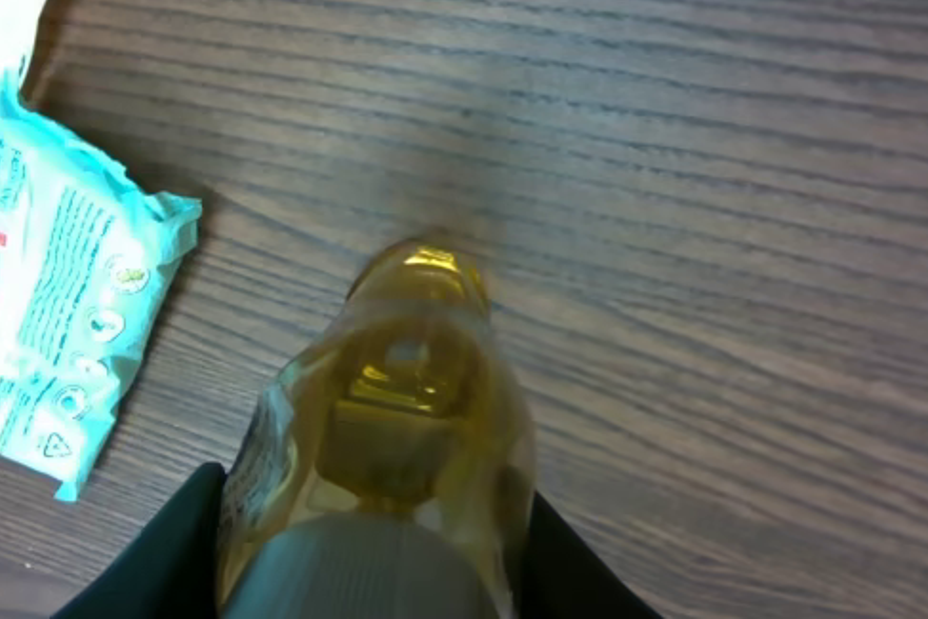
1. Which direction, right or left as seen in the image, should the teal packet at (x=61, y=248) be nudged to get it farther from the bottle at (x=382, y=473)?
left
2. At a constant speed, which of the bottle at (x=382, y=473) or the teal packet at (x=61, y=248) would the camera reach sooner if heading straight for it?
the bottle
3. Which side of the teal packet at (x=61, y=248) would I tap, right or left as seen in the image, to move it farther from the bottle at (x=382, y=473)?
right
